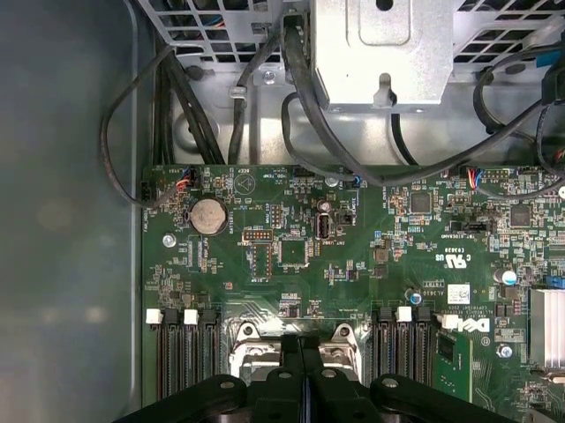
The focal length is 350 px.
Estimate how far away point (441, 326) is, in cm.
18.7
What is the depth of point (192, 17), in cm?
16.2
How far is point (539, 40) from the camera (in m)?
0.179
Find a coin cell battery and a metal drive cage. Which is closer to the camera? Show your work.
Coin cell battery: at (209, 214), depth ≈ 19.8 cm
Metal drive cage: at (388, 53), depth ≈ 12.2 cm
Compare the depths: 12.2 < 19.8
Closer to the camera: metal drive cage
